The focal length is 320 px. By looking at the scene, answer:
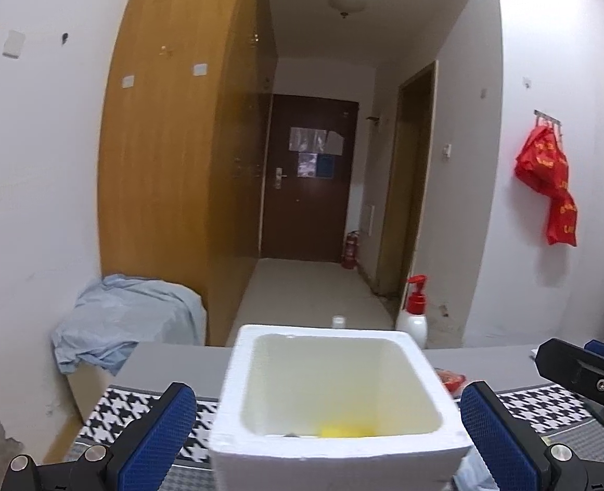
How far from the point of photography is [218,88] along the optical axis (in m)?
1.251

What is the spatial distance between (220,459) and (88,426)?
316mm

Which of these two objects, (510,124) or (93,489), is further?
(510,124)

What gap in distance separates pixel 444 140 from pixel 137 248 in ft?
5.992

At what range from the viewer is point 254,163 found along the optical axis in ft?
9.500

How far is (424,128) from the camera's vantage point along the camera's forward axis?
7.424ft

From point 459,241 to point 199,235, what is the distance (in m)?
1.310

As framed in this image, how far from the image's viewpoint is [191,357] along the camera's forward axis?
1.709ft

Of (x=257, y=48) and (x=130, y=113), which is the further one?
(x=257, y=48)

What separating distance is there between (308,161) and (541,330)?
10.121 feet

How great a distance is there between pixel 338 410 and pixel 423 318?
0.573 ft

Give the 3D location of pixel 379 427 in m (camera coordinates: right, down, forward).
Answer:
(0.086, 0.203, 0.310)

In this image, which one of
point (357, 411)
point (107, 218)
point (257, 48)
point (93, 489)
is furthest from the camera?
point (257, 48)

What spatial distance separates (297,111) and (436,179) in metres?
2.321

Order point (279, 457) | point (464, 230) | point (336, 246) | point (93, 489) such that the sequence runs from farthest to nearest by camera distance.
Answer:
point (336, 246) → point (464, 230) → point (279, 457) → point (93, 489)

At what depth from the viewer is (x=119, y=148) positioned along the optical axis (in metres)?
1.279

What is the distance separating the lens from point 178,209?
4.461ft

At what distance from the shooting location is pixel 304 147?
12.329 feet

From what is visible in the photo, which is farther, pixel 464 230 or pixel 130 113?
pixel 464 230

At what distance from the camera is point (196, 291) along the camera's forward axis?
1445 mm

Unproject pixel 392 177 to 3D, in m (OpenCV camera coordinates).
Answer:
(0.801, -0.625, 2.769)

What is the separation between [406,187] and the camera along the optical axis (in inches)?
108.99

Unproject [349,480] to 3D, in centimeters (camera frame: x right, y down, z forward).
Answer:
(2.8, 14.6, 16.0)
